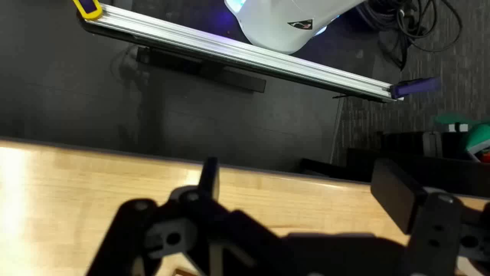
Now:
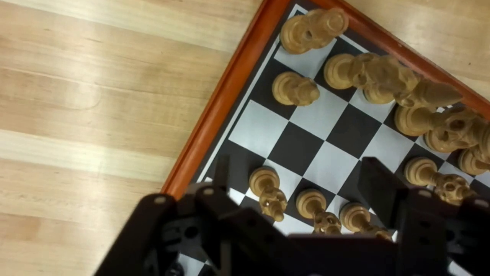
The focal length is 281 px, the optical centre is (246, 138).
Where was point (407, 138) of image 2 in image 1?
out of view
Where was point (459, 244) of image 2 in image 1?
on the gripper
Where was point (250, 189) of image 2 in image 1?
out of view
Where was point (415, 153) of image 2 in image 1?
out of view
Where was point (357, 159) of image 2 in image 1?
out of view
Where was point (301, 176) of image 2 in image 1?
out of view
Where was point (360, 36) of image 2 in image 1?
out of view
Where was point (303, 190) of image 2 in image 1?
out of view
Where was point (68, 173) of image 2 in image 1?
out of view
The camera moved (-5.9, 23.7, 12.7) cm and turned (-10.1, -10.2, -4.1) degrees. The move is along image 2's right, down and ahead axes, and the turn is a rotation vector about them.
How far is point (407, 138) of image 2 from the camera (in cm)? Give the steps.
In image 1: out of view, so can't triangulate
Estimated depth ≈ 26.4 cm
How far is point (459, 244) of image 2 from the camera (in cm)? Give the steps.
In image 1: it moves with the camera, so can't triangulate
Estimated depth ≈ 11.3 cm
